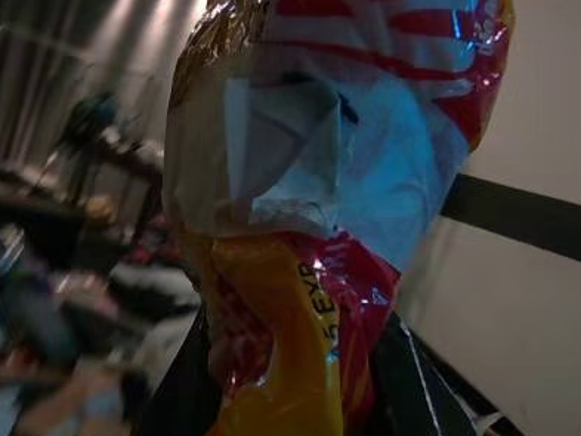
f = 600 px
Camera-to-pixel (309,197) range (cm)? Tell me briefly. 6.4 cm from the camera.
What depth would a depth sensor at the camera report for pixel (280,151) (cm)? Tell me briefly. 6.6 cm from the camera.
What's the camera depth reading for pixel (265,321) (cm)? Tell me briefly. Roughly 6.1 cm.
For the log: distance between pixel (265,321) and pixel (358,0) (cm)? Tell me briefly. Roughly 3.8 cm.
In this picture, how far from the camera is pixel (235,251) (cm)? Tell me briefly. 6.3 cm or so.
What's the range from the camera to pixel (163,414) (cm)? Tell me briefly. Approximately 6.6 cm.
